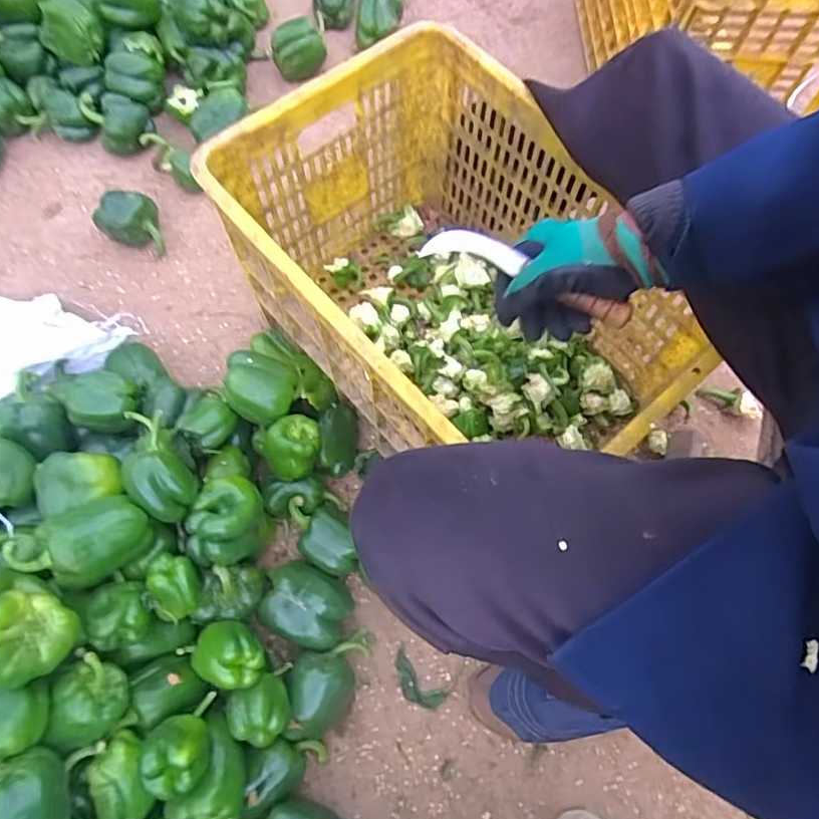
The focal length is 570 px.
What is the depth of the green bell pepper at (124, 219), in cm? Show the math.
Edge pixels: (92, 221), (159, 221)
True size across the view: about 9.9 cm
Size in the image = 159 - 92 = 67 px
Distance from the camera = focal length * true size / size in the image = 570 * 9.9 / 67 = 84.2 cm
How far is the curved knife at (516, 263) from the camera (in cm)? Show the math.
Edge pixels: (432, 235), (626, 321)
True size across the view: about 17.6 cm
Size in the image = sqrt((626 - 432)^2 + (321 - 235)^2) = 212 px
Distance from the camera = focal length * true size / size in the image = 570 * 17.6 / 212 = 47.3 cm
